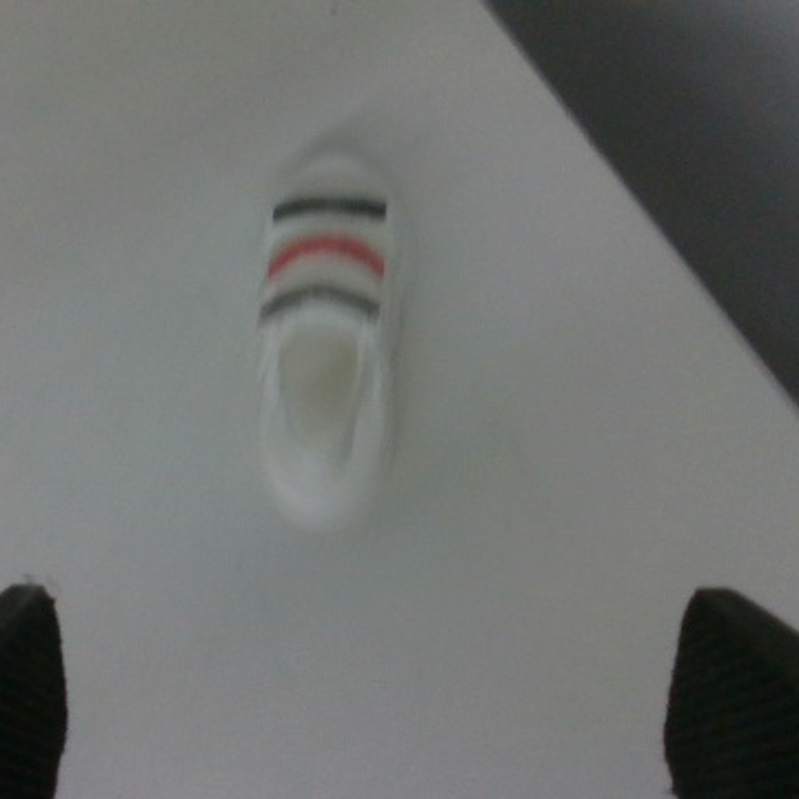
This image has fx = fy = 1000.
(1) What's the forward offset of the shoe at pixel (325, 334) from the fingertips along the tool axis? Report lengths in cm. No need to be exact.
Solution: 22
